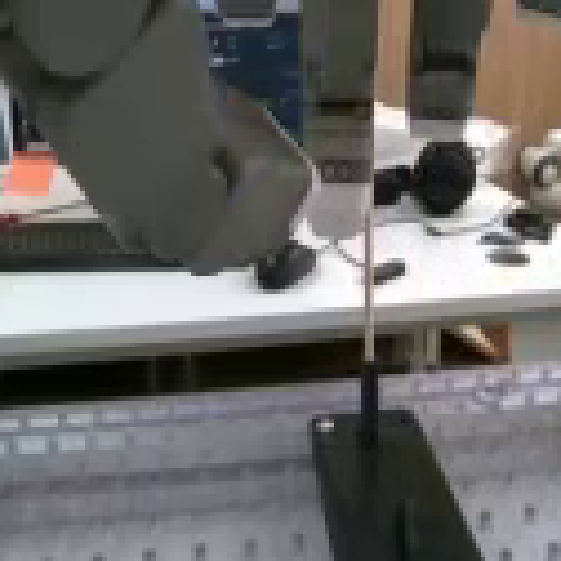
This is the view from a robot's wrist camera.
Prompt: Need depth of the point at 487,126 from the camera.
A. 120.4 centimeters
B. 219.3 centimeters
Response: A

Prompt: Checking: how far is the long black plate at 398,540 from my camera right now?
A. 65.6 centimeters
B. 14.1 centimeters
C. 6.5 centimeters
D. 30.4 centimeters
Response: D

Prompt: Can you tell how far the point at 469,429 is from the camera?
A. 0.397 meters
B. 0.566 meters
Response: A

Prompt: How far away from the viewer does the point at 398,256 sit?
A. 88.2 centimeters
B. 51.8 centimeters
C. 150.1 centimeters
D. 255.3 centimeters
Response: A

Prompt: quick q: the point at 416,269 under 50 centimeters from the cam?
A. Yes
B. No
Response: B

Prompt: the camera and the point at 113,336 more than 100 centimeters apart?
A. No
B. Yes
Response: A

